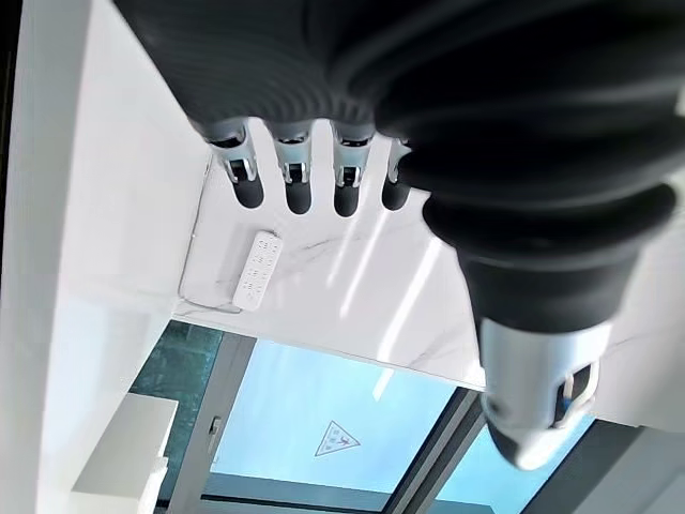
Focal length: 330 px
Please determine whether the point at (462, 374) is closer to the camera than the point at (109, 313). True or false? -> false
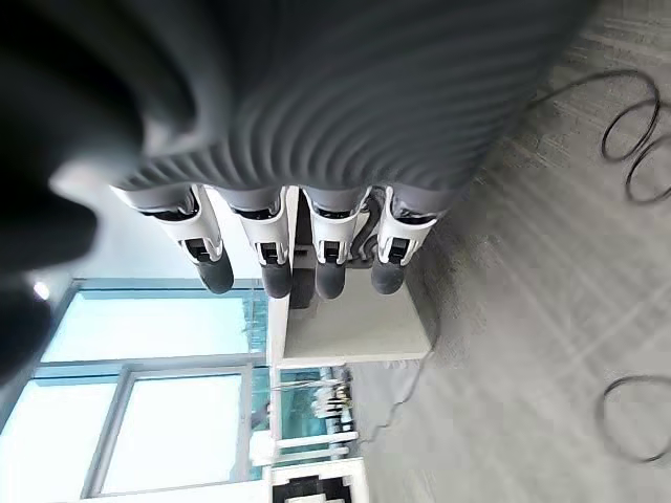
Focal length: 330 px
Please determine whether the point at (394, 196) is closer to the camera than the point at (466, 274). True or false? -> true
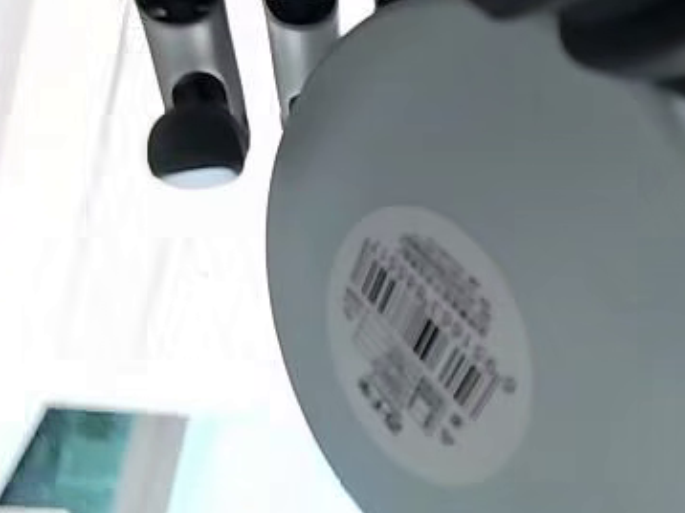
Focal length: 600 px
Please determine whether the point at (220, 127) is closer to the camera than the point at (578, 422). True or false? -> false
